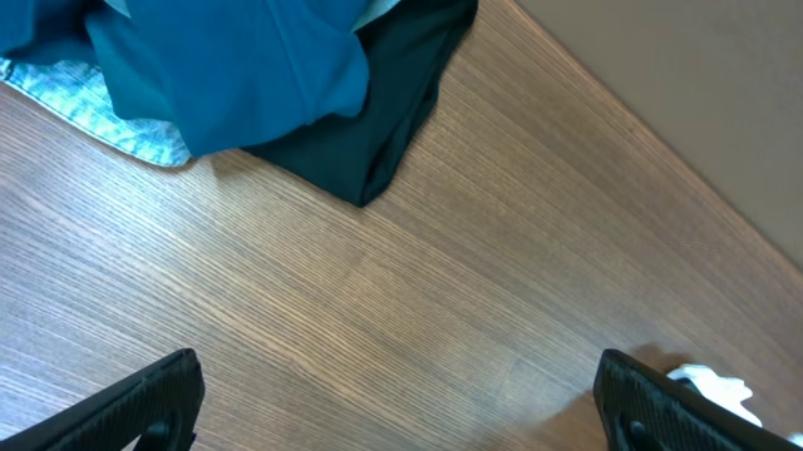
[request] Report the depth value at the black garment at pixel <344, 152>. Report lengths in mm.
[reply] About 278 millimeters
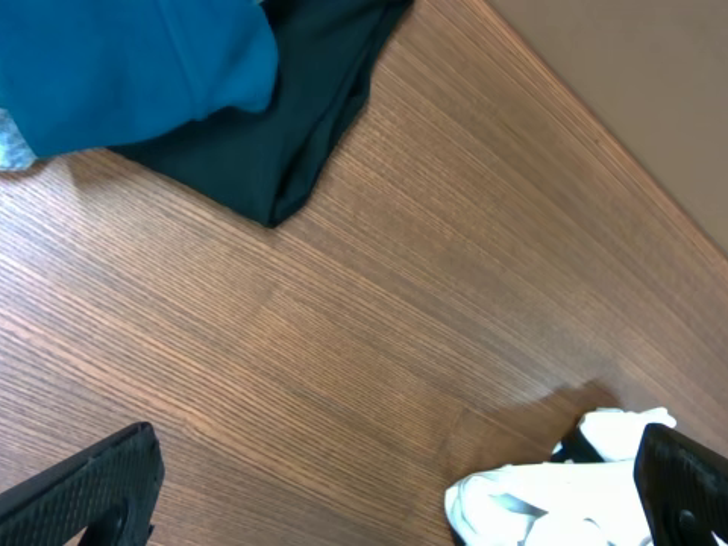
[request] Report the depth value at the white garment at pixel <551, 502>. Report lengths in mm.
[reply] About 332 millimeters
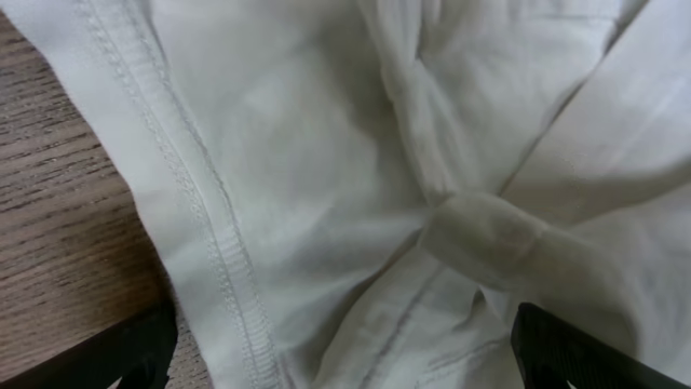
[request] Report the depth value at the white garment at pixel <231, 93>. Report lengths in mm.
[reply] About 88 millimeters
